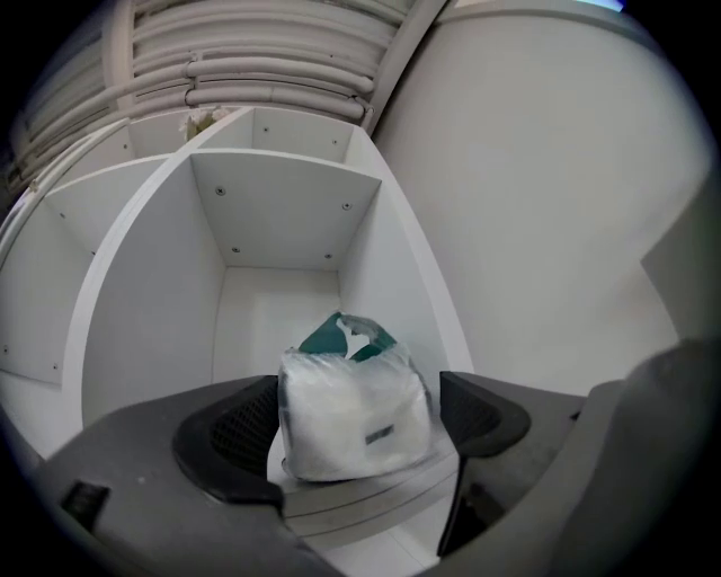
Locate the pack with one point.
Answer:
(355, 411)

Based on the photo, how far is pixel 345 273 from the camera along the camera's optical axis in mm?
352

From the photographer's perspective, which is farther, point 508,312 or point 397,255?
point 508,312

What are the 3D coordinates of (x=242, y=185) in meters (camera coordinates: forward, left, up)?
(0.183, 0.161, 0.140)

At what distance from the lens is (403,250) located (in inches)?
7.07

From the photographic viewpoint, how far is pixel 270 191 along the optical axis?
0.666 feet

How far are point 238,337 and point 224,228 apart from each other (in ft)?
0.645

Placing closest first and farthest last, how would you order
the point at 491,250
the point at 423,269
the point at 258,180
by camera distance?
the point at 423,269, the point at 258,180, the point at 491,250

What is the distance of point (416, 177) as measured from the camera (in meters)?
0.658

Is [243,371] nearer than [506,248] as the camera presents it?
Yes

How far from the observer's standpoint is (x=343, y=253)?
35.4cm

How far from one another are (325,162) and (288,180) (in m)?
0.054

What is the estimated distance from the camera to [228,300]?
0.947ft

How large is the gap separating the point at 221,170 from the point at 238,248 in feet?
0.512

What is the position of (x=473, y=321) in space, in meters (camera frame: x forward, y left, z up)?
(0.433, -0.324, -0.096)

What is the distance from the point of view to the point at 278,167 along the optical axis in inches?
6.99

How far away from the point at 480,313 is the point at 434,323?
0.391 meters

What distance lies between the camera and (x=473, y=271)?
1.448 feet
